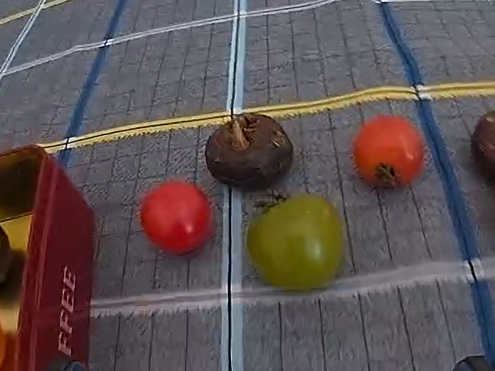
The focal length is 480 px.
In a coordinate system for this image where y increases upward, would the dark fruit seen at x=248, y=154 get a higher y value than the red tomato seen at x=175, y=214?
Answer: yes
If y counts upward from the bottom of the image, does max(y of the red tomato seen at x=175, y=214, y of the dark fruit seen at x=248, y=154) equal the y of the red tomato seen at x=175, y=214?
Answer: no
